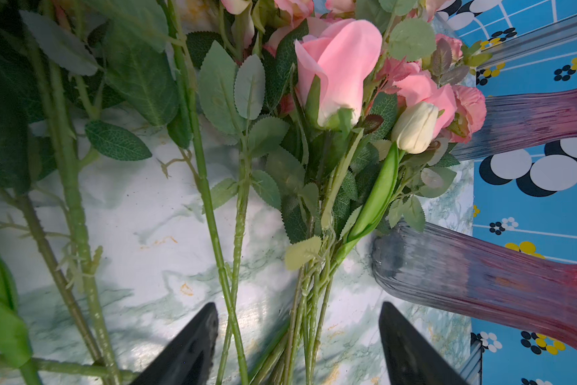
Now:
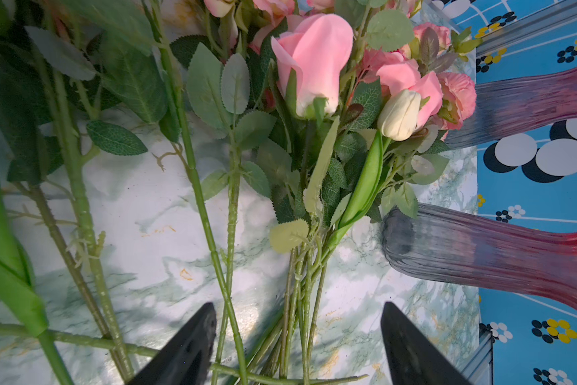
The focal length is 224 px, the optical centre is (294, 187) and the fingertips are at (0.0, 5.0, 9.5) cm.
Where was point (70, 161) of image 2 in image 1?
[64, 166]
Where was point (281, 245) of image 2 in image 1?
[294, 262]
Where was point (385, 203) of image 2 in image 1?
[393, 216]
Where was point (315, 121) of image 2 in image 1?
[337, 132]
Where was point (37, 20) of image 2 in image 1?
[33, 4]
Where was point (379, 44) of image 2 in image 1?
[400, 53]
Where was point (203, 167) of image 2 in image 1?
[210, 174]
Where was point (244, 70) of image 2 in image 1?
[261, 73]
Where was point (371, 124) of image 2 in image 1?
[385, 135]
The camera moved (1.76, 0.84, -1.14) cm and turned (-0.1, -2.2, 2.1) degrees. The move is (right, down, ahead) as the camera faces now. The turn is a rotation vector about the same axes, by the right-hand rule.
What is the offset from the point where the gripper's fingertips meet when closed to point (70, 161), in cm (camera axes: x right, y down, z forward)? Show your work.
In image 1: (64, 166)
Lens distortion: small
With the camera's turn undone = (64, 166) rotated by (0.1, 2.2, -2.1) degrees = (80, 174)
Shift in y = 174 - 161 = 13 px
Pixels from centre = 174 - 187 = -13 px
Depth = (focal length · move down - pixels from centre · move ahead) / shift = (224 · 0.84 - (-13) · (-1.14)) / 13 = (188.16 - 14.82) / 13 = 173.34 / 13 = 13.3 cm
Right of the camera ≈ -13.4 cm
Down from the camera ≈ -1.4 cm
Offset = (right, down, depth) - fingertips = (-13.4, -1.4, 13.3) - (0.0, 5.0, 9.5) = (-13.4, -6.4, 3.8) cm
Would closing now pinch that exact spot? no
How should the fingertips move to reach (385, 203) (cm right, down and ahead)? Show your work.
In image 1: (393, 216)
Lens distortion: small
With the camera's turn undone = (393, 216) rotated by (0.1, 2.2, -2.1) degrees = (404, 212)
Shift in x = 404 - 385 = 19 px
Pixels from centre = 404 - 294 = 110 px
Depth = (focal length · move right - pixels from centre · move ahead) / shift = (224 · 1.76 - 110 · (-1.14)) / 19 = (394.24 - (-125.4)) / 19 = 519.64 / 19 = 27.3 cm
Right of the camera = (x - centre x) · depth / focal length = (385 - 294) · 27.3 / 224 = 11.1 cm
Down from the camera = (y - centre y) · depth / focal length = (203 - 187) · 27.3 / 224 = 1.9 cm
Offset = (right, down, depth) - fingertips = (11.1, 1.9, 27.3) - (0.0, 5.0, 9.5) = (11.1, -3.1, 17.8) cm
Would closing now pinch that exact spot? no
